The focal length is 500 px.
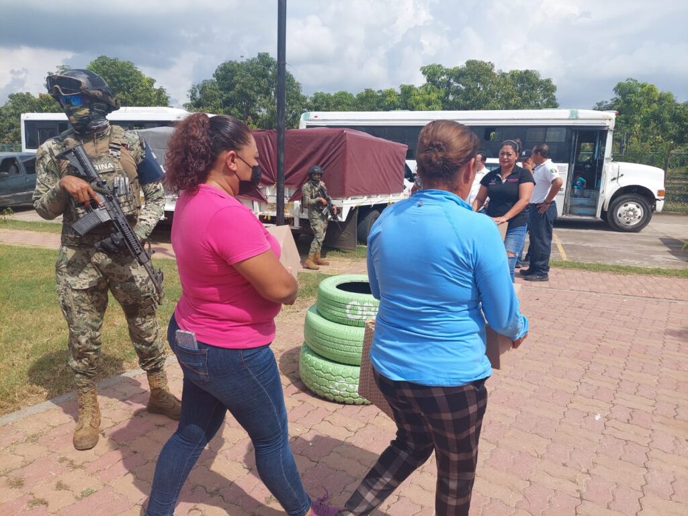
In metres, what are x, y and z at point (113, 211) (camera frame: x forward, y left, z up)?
(2.75, 1.27, 0.25)

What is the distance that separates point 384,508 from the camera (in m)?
2.50

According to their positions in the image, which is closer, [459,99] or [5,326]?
[5,326]

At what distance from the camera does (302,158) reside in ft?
30.5

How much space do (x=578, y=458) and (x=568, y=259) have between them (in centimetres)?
762

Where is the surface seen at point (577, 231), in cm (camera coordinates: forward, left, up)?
(1430, -668, 76)

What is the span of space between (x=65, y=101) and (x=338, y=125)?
46.7ft

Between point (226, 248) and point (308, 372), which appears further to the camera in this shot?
point (308, 372)

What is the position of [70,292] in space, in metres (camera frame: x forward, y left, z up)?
(2.83, 1.55, -0.20)

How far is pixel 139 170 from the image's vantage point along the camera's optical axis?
3.05m

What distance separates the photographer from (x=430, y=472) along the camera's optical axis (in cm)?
280

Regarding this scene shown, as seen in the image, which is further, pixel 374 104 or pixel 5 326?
pixel 374 104

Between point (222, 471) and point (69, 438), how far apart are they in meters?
1.04

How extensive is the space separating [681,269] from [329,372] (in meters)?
8.33

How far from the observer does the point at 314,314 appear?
12.4 feet

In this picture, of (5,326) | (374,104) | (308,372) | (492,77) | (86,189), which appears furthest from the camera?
(374,104)

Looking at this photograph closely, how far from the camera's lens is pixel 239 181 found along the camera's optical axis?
1.90 meters

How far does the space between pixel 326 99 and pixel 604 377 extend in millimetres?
41915

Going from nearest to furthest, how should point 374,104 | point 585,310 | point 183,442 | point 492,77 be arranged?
point 183,442 < point 585,310 < point 492,77 < point 374,104

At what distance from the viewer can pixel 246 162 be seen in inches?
73.7

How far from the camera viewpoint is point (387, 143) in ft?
35.3

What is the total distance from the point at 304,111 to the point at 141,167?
31606mm

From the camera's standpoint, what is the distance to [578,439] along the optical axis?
319 cm
